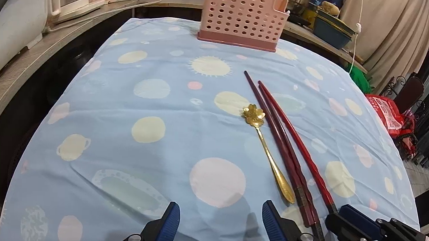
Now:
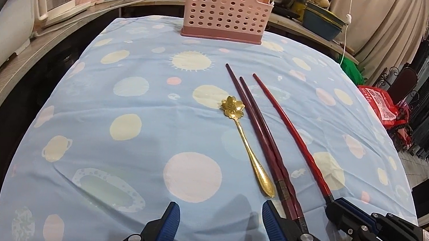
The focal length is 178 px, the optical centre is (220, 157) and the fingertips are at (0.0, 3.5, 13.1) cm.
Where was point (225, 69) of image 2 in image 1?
[243, 76]
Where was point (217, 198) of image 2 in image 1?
[242, 203]
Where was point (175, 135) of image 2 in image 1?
[200, 140]
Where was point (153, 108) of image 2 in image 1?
[175, 112]
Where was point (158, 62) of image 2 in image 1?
[177, 65]
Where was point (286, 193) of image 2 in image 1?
[304, 199]
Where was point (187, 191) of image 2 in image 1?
[213, 195]
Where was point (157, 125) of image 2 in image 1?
[181, 129]
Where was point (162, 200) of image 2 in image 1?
[188, 204]
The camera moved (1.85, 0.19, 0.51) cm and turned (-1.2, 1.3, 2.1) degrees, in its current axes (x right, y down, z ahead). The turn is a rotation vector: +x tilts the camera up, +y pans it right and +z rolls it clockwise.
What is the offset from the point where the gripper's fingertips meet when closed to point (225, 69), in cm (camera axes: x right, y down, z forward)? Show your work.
Same point in image 1: (243, 76)
Lens distortion: too large to triangulate
Depth ≈ 24.7 cm
Right of the camera ≈ 0.8 cm
Down from the camera ≈ -13.4 cm
Offset = (right, down, depth) - fingertips = (0.8, -13.4, 24.7) - (0.0, 3.5, 13.1) = (0.8, -16.9, 11.6) cm
If I closed now, would that point be between the fingertips? no
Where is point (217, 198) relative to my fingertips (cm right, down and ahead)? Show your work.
Same point in image 1: (242, 203)
Lens distortion: too large to triangulate
Depth ≈ 14.0 cm
Right of the camera = (x - centre x) * depth / focal length = (217 - 220) * 14.0 / 178 = -0.2 cm
Down from the camera = (y - centre y) * depth / focal length = (198 - 157) * 14.0 / 178 = 3.2 cm
Offset = (right, down, depth) - fingertips = (-0.2, 3.2, 14.0) - (0.0, 3.5, 13.1) = (-0.2, -0.3, 0.9) cm
If I closed now, would that point be between the fingertips? maybe
